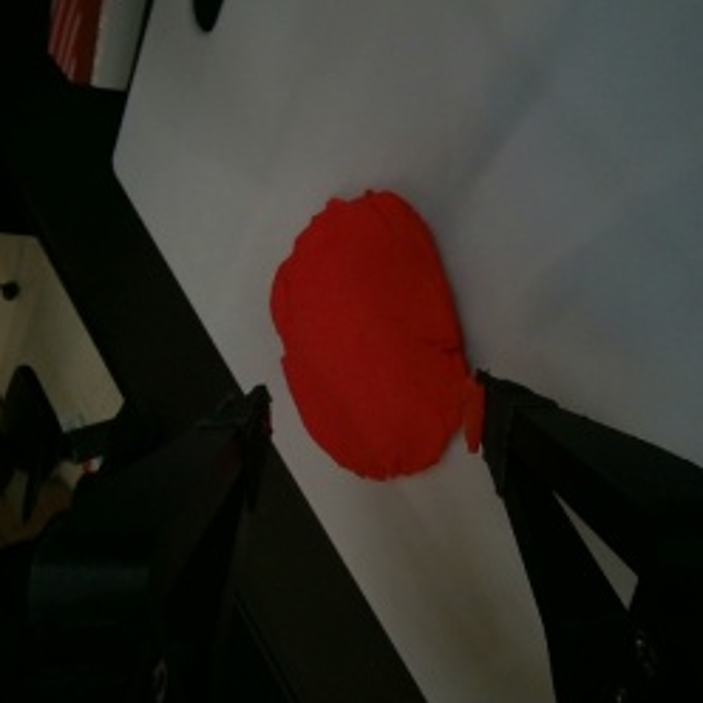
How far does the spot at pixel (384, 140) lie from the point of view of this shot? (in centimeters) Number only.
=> 18
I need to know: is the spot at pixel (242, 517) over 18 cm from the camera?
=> No.
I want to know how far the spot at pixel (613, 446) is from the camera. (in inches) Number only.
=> 4
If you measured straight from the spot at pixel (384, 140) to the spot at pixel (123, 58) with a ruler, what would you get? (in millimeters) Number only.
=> 176
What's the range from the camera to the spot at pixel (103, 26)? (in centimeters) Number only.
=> 24
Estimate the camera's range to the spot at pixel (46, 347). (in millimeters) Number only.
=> 2065
